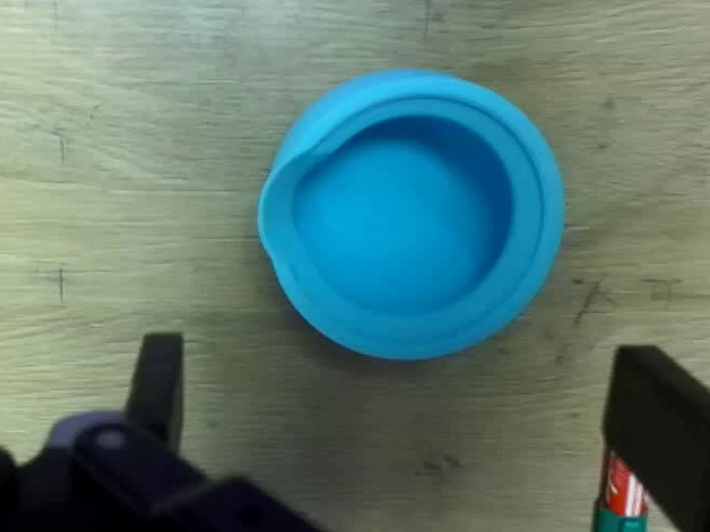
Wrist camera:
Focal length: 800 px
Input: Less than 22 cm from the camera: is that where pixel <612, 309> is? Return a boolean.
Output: false
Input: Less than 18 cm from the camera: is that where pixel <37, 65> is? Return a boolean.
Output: false
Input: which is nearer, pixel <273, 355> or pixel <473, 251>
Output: pixel <473, 251>
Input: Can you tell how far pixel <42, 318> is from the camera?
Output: 34.9 cm
